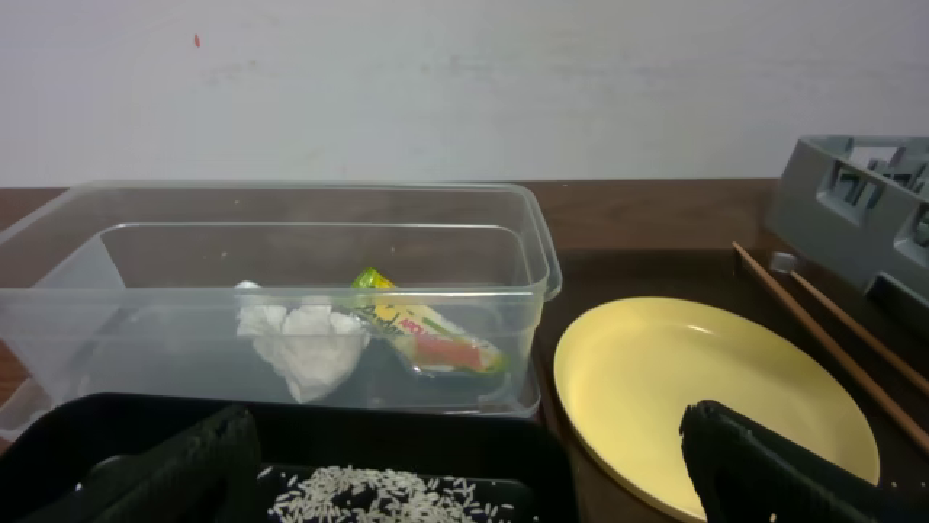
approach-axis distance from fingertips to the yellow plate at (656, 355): 20.9 centimeters
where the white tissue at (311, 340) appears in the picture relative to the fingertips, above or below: above
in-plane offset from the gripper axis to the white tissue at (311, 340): 8.5 centimeters left, 7.9 centimeters down
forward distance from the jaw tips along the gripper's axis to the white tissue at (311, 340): 14.1 centimeters
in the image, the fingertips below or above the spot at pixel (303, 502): above
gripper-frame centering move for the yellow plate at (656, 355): 13.9 centimeters right, 14.0 centimeters down
